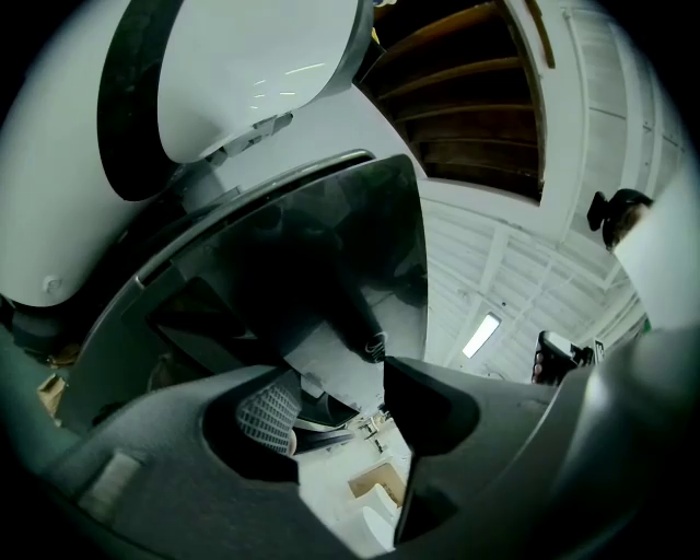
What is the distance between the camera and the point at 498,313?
1595 mm
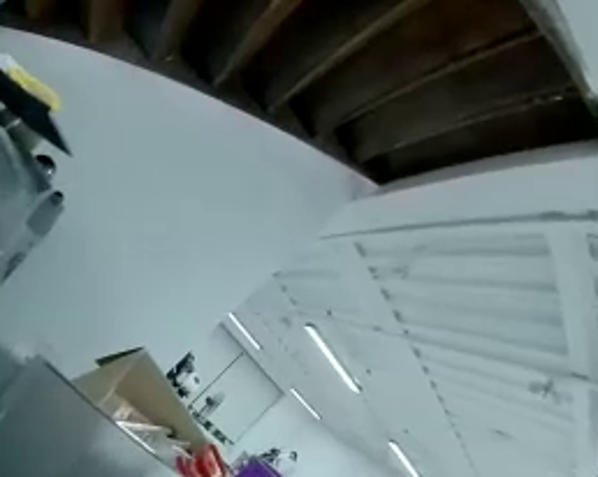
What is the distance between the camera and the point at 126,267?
1483 mm
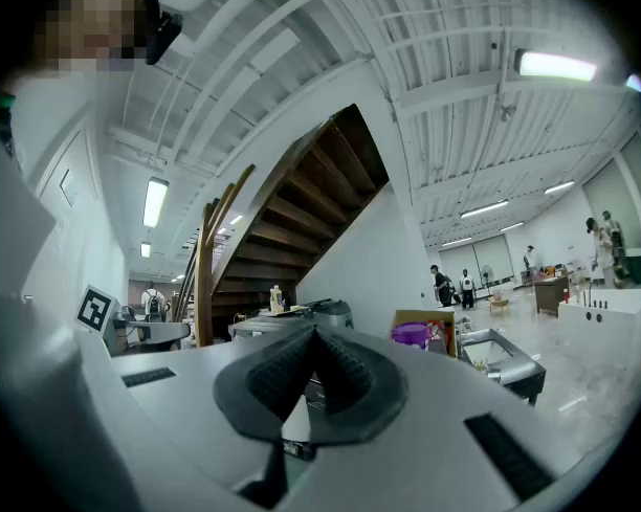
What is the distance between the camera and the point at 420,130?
1235 mm
